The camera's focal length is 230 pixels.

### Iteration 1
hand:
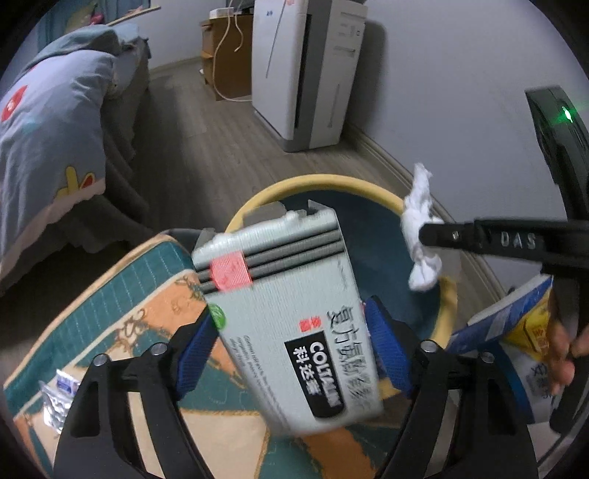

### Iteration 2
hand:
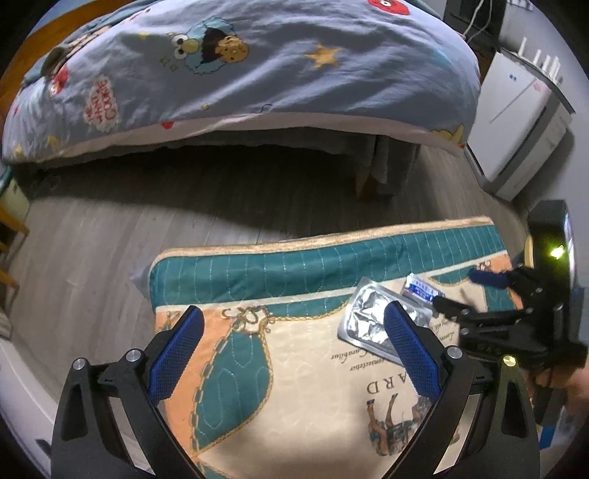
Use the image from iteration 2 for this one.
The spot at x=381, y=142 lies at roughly 36.9 cm from the camera.
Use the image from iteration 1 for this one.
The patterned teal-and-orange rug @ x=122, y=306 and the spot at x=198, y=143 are 74.1 cm apart.
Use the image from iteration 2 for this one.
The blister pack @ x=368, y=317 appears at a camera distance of 21.0 cm.
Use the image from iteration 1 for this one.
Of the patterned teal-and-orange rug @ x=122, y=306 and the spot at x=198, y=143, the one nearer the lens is the patterned teal-and-orange rug @ x=122, y=306.
